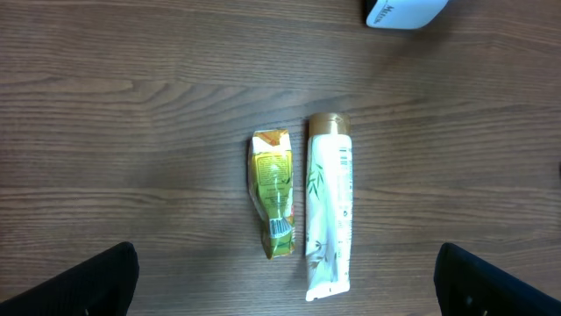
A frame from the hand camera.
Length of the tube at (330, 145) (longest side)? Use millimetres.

Roughly 197 mm

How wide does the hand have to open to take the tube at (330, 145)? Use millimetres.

Roughly 50 mm

